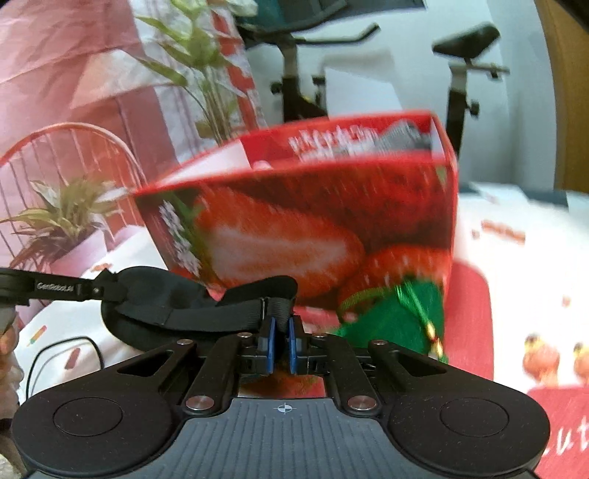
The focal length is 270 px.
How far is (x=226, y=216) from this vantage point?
0.218 meters

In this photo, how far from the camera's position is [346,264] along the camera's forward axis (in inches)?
7.57

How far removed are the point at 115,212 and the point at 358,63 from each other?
1064mm

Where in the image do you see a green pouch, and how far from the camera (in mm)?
(397,317), 147 mm

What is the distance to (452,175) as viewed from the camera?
4.82 inches

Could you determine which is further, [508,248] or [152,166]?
[152,166]

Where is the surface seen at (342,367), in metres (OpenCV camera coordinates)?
(0.017, 0.031, 0.072)

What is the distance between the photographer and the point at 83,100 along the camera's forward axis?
0.389 meters

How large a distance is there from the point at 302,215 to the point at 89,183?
0.503m

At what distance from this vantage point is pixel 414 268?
0.166 m

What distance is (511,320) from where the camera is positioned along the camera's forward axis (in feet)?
0.522

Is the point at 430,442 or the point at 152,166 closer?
the point at 430,442

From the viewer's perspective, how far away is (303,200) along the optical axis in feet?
0.581

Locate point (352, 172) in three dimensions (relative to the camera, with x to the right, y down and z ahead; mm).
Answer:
(40, -49, 150)

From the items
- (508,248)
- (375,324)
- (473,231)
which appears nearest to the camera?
(375,324)

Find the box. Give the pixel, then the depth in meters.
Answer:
(312,220), 0.183 meters

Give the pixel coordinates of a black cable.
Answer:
(59,342)

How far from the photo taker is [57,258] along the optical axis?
0.408 m

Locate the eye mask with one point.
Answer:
[158,298]

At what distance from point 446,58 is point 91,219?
126.7 cm

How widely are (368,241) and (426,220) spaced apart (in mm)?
41
